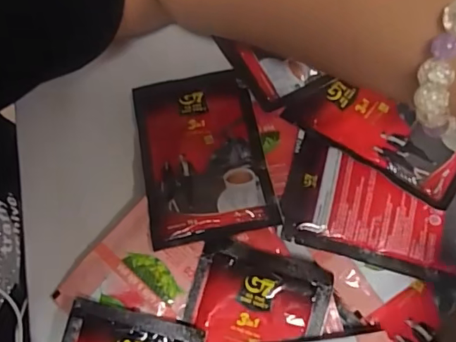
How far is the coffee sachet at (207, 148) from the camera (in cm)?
26.3
